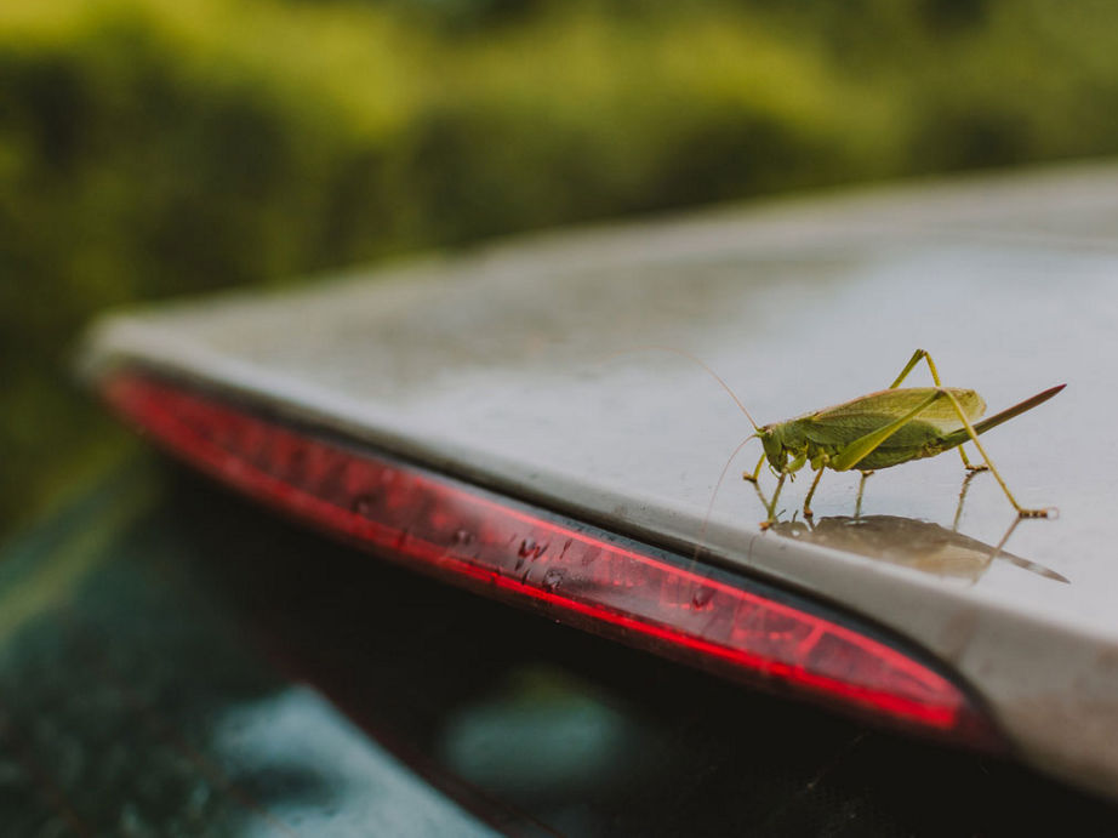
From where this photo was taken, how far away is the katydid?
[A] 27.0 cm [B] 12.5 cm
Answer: A
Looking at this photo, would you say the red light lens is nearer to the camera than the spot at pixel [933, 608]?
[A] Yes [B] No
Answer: B
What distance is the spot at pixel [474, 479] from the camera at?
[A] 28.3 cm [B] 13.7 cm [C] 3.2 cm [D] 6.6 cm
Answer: A
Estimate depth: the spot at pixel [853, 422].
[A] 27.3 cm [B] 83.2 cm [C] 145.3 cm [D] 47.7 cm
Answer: A
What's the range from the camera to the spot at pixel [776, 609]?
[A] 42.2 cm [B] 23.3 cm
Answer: B
